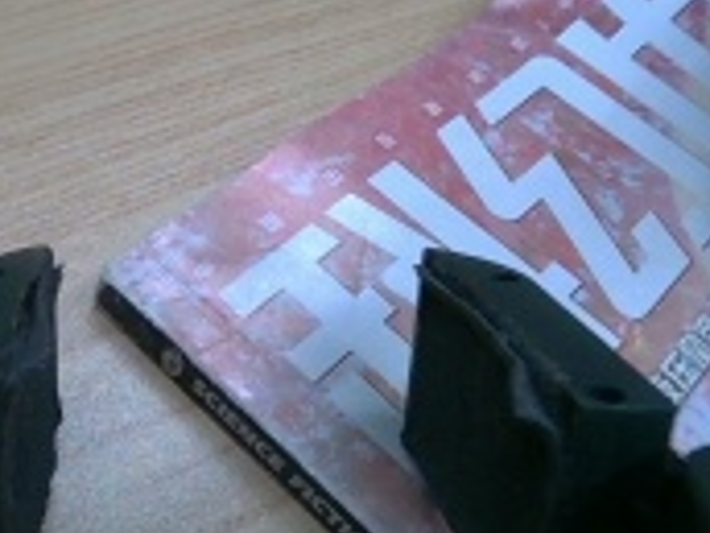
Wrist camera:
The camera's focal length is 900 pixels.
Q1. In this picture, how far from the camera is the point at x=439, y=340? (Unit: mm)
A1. 93 mm

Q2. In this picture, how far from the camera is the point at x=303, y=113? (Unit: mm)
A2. 150 mm

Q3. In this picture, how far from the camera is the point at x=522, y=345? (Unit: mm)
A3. 82 mm

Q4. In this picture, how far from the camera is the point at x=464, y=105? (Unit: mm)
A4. 145 mm

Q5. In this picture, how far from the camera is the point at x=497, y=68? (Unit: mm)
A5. 155 mm

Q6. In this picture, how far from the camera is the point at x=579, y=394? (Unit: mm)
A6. 74 mm

